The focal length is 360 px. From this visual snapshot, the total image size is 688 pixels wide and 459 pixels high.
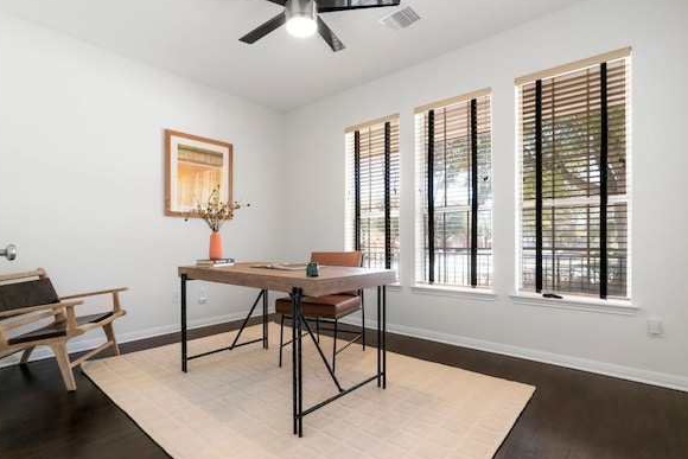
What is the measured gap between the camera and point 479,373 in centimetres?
267

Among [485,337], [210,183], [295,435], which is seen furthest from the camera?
[210,183]

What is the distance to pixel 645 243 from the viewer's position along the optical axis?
252 cm

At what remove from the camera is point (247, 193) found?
15.4ft

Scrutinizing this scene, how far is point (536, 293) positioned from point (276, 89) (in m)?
3.62

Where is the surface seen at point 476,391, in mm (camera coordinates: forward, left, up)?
(2329, -870, -1074)

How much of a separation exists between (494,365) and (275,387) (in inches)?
67.5

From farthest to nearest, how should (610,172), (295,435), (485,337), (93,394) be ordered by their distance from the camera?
1. (485,337)
2. (610,172)
3. (93,394)
4. (295,435)

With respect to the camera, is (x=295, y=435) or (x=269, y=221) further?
(x=269, y=221)

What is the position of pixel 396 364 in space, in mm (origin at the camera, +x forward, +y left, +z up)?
(2835, -421, -1088)

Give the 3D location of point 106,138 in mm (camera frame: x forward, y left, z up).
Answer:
(3440, 2302, 880)

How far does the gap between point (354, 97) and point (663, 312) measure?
3556 millimetres

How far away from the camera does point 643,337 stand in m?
2.51

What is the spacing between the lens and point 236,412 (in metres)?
2.06

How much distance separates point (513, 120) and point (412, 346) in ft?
7.30

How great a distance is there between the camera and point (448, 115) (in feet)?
11.8

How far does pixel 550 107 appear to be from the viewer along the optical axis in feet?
9.83

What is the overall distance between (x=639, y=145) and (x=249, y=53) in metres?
3.42

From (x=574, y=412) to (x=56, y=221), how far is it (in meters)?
4.20

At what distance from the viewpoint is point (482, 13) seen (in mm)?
2935

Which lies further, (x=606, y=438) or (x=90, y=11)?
(x=90, y=11)

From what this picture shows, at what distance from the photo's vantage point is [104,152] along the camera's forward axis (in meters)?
3.43

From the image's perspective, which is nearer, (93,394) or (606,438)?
(606,438)
